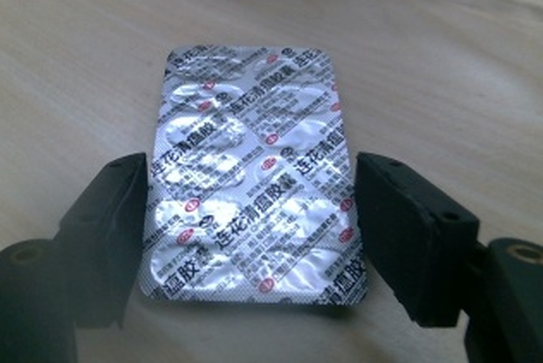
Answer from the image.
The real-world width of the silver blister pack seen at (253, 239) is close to 5.0 cm.
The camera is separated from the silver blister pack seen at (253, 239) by 8.5 cm.
